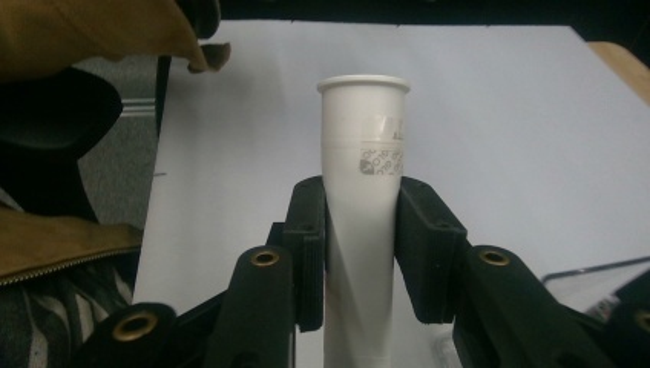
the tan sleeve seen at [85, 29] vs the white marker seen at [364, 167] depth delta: 129 millimeters
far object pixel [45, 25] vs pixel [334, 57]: Pixel [334, 57]
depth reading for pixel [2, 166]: 295 millimeters
